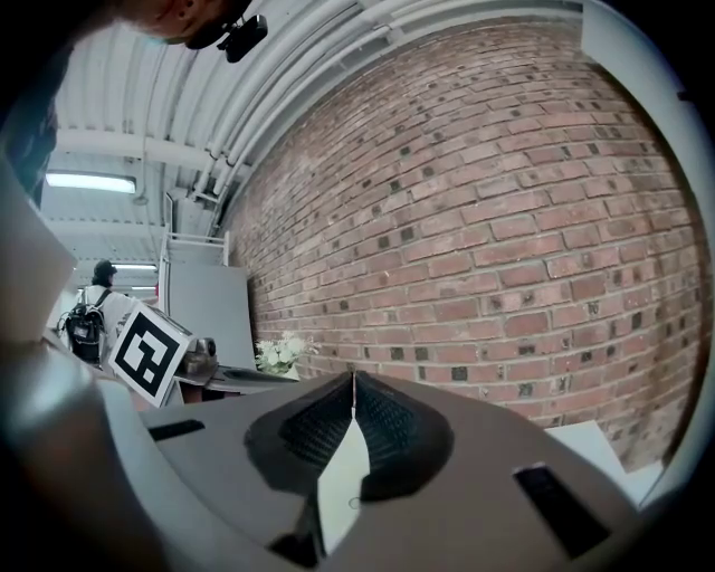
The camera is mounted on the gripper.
Question: distance from camera to the spot at pixel (264, 220)?
Options: 203.5 centimetres | 51.9 centimetres | 102.8 centimetres
Answer: 102.8 centimetres

Question: Give me the difference in range between the spot at pixel (297, 223) and the spot at pixel (457, 169), the first being farther.
Options: 41.0 centimetres | 85.4 centimetres | 19.7 centimetres | 9.4 centimetres
Answer: 41.0 centimetres

Question: Give me the direct distance from the spot at pixel (295, 353) to the spot at pixel (277, 358).
Options: 3.5 centimetres | 11.4 centimetres | 1.9 centimetres | 6.3 centimetres
Answer: 6.3 centimetres

Question: Let me know whether the spot at pixel (432, 163) is farther from the camera than 70 centimetres.
Options: No | Yes
Answer: No

